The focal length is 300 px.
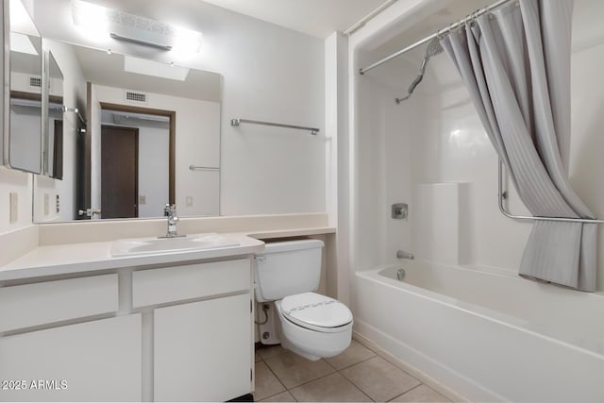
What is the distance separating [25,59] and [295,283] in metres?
1.68

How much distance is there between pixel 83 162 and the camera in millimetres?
1576

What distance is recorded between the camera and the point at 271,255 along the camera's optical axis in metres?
1.77

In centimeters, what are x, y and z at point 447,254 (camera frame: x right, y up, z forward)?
(119, -43, 242)

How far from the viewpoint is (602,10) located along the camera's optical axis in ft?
5.62

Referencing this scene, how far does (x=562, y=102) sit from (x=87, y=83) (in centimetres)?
234

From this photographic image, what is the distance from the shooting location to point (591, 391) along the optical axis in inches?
42.6

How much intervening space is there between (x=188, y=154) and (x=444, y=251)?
2.10m

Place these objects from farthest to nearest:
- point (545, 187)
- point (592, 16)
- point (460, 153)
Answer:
point (460, 153), point (592, 16), point (545, 187)

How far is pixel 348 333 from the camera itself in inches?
58.4

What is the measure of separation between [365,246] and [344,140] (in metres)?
0.83

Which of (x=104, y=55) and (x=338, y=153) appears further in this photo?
(x=338, y=153)

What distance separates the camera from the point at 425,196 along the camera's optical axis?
2604 millimetres

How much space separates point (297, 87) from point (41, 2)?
1482mm

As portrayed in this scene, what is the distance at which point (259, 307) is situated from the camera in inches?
78.4

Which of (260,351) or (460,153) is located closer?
(260,351)

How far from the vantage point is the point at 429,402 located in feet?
4.86

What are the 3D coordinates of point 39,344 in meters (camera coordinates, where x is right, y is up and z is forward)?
(-0.91, -0.49, 1.02)

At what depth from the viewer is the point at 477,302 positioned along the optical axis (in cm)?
217

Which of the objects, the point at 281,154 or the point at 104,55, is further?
the point at 281,154

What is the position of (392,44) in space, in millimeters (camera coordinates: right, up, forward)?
(720, 1252, 2365)

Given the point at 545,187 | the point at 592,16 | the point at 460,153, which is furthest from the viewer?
the point at 460,153

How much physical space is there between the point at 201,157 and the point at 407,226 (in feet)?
5.88
